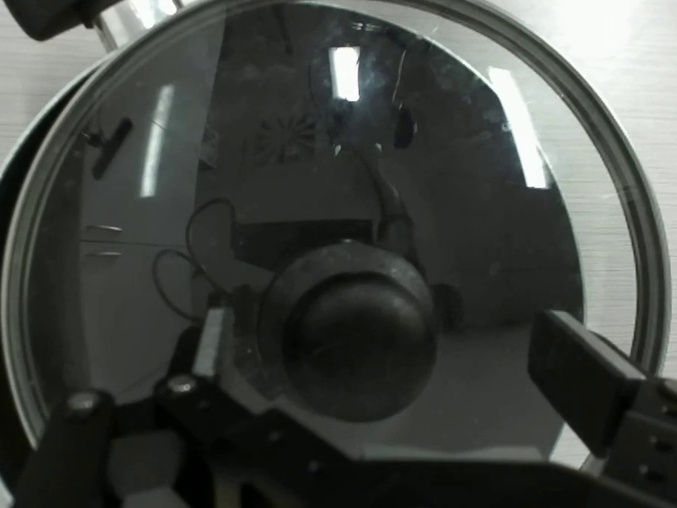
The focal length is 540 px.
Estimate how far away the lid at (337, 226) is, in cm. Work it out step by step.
True size ≈ 23.1 cm
Edges: (14, 221), (660, 232)
Apparent size = √((660 − 14)² + (232 − 221)²) = 646 px
Depth = focal length × true size / apparent size = 540 × 23.1 / 646 = 19.3 cm
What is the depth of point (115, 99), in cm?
19.4
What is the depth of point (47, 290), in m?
0.204
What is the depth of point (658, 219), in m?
0.192
